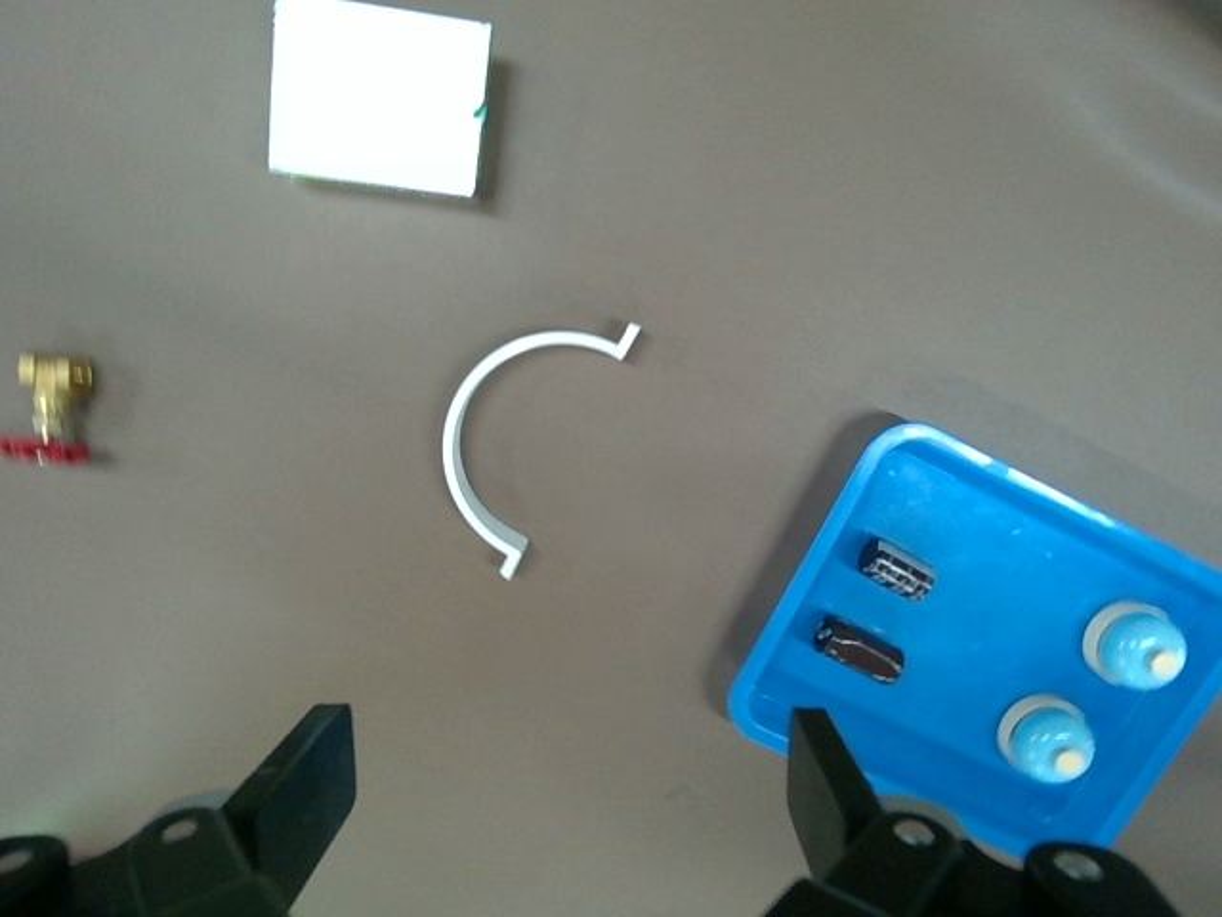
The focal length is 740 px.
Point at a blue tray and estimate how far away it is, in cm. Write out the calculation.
Pixel: (1028, 562)
Edges: (921, 798), (1071, 499)
Size in the image = √((1071 − 921)² + (798 − 499)²) = 335 px
Physical size ≈ 25.4 cm
Depth = focal length × physical size ÷ size in the image = 740 × 25.4 ÷ 335 = 56.1 cm
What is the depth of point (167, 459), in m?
0.53
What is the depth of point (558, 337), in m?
0.49
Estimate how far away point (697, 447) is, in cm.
53.6
